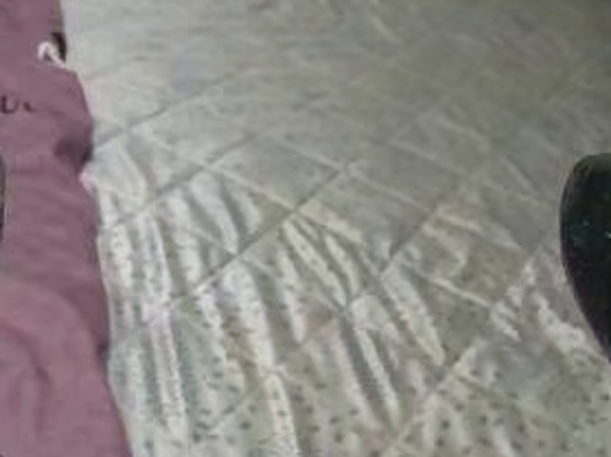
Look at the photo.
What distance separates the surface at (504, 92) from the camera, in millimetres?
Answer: Around 1133 mm.
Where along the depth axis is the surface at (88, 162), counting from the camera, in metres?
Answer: The camera is 0.806 m from the surface at (88, 162).
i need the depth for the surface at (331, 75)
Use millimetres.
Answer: The camera is 1067 mm from the surface at (331, 75).
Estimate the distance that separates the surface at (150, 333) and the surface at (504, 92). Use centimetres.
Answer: About 65.0 cm.
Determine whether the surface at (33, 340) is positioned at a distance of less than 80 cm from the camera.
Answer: yes
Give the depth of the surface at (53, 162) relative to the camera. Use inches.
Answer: Approximately 28.9 in.
